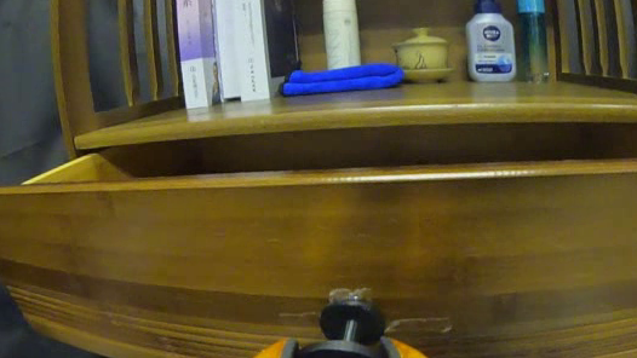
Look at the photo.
The pulled-out drawer at (x=390, y=250) is how far from the camera in inches?
5.6 in
What depth would a depth sensor at the camera report for point (x=67, y=328) in inches?
8.2 in
What distance is there between the pulled-out drawer at (x=390, y=250) and point (x=104, y=92) in inches?
37.2 in
